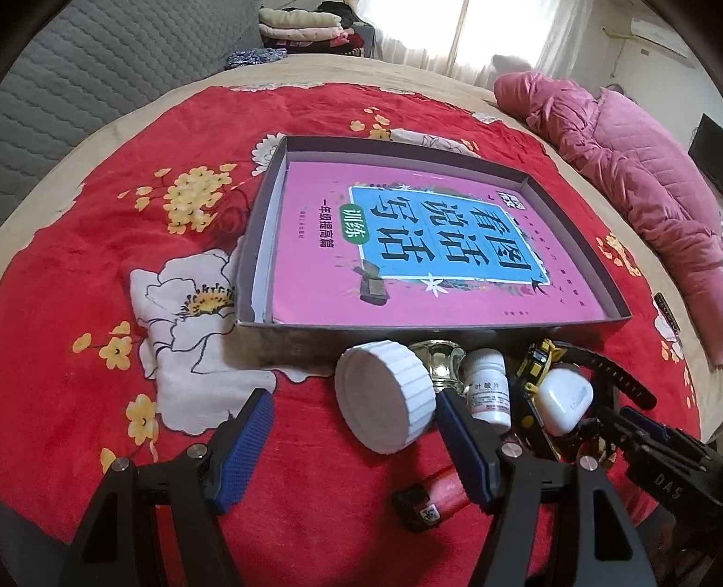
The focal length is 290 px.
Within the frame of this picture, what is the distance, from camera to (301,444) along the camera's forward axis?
116 millimetres

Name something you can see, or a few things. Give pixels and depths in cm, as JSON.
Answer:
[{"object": "pink workbook", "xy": [405, 243], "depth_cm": 21.1}]

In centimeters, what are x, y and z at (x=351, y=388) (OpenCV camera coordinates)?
(-0.5, 4.2, 12.2)

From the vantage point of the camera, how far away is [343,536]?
0.090m

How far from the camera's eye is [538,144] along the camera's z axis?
0.536 metres

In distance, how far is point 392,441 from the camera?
0.106 m

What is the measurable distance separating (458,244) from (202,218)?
0.700 feet

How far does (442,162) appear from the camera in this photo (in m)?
0.294

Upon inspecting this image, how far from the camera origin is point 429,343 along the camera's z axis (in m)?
0.132

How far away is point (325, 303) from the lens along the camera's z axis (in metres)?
0.165

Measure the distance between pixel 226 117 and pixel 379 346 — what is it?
45.0 centimetres

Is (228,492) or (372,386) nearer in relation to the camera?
(228,492)

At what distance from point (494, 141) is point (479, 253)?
415mm

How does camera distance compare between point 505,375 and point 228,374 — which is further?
point 505,375

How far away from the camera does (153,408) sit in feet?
0.359

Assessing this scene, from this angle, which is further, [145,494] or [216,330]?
[216,330]

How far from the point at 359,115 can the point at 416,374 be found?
0.404 meters

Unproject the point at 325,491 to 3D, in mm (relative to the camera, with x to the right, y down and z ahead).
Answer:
(-16, 87, 103)
